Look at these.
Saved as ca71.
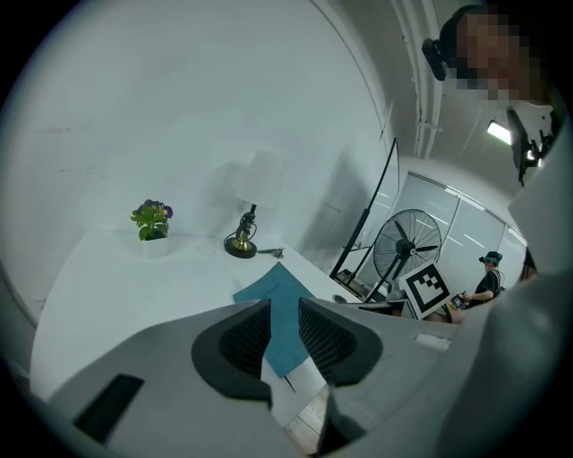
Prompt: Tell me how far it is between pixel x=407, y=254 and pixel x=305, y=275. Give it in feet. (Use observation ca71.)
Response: 3.8 feet

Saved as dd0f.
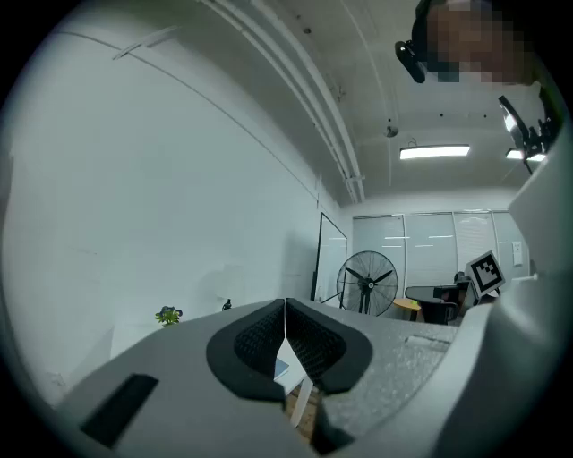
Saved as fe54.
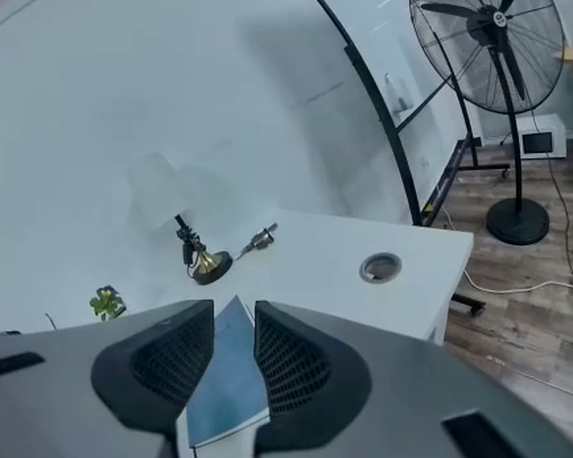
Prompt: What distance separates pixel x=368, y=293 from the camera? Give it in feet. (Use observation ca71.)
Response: 7.1 feet

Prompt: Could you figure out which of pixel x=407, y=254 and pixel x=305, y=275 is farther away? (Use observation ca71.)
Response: pixel x=407, y=254

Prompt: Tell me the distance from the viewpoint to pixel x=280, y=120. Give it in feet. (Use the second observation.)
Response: 4.7 feet

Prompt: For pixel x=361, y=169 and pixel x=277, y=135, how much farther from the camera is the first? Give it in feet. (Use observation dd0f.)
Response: 5.4 feet

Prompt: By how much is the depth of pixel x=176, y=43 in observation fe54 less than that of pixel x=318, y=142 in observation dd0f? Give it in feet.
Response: 5.8 feet

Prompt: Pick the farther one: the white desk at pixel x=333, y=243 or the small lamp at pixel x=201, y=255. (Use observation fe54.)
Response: the small lamp

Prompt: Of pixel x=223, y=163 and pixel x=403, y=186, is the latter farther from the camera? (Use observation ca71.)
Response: yes

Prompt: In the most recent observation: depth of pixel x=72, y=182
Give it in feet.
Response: 1.3 feet

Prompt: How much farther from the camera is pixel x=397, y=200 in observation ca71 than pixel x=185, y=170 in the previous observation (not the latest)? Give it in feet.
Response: 4.8 feet

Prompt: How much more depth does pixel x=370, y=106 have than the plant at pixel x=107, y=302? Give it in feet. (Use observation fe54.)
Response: 1.9 feet

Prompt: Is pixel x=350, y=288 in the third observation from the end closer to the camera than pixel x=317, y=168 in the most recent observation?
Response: no

